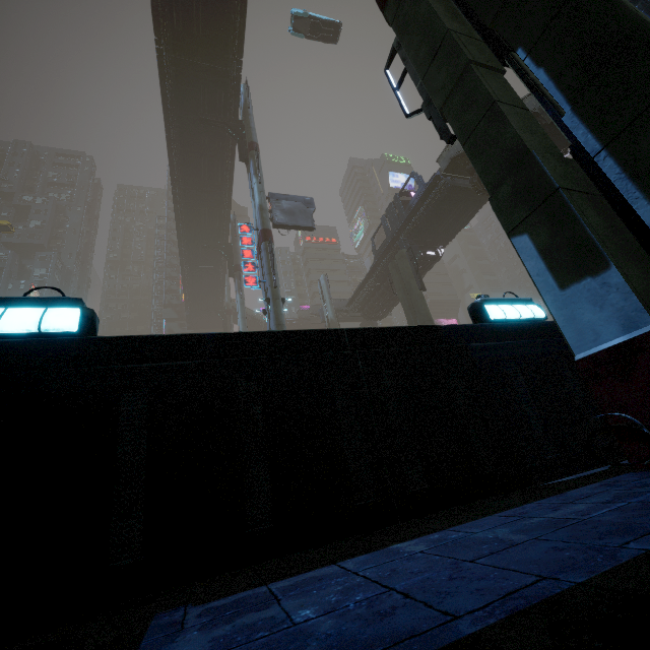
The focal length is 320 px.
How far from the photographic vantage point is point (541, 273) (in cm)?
389

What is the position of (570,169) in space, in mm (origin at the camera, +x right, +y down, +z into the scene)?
(3028, -1924, 4012)

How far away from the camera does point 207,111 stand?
26609 millimetres

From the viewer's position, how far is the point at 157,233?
7331cm

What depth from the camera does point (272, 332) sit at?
349cm

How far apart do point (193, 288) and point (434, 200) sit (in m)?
36.4

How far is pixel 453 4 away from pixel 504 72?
2.20m

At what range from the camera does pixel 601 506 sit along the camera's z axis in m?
2.01

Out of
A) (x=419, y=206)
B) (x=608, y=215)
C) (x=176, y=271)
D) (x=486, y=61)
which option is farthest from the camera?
(x=176, y=271)

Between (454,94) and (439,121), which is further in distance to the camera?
(439,121)

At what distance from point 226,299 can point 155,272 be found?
75.5 feet

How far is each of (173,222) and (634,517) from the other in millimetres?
77396

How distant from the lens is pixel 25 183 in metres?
64.8

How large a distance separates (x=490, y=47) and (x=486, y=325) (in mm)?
4437

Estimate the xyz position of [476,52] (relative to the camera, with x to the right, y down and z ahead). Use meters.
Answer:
(2.37, -4.26, 5.08)

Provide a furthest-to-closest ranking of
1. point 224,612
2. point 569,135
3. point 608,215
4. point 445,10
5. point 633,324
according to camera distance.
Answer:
point 445,10, point 569,135, point 608,215, point 633,324, point 224,612

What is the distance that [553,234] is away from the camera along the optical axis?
12.3 feet

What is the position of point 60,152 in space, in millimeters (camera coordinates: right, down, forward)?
(-57544, -37442, 70688)

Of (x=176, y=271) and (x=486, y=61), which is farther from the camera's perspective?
(x=176, y=271)

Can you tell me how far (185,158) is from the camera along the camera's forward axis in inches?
1175

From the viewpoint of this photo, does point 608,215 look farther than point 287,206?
No

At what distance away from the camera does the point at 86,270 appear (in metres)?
67.0

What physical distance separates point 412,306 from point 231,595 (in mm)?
23749
